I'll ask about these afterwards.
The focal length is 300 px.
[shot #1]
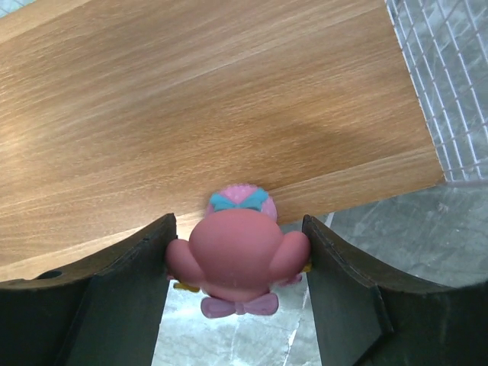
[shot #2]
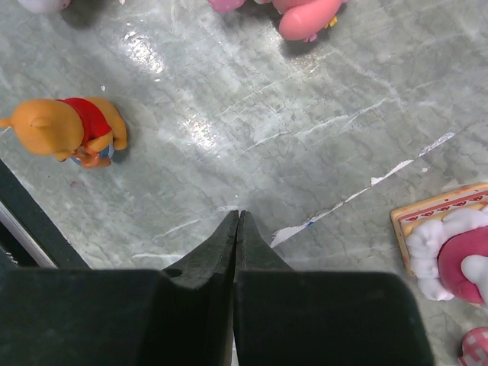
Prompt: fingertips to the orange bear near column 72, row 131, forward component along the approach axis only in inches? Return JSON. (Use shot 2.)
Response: {"value_in": 0.7}

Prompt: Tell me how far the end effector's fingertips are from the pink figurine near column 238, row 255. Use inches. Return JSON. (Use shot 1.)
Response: {"value_in": 1.6}

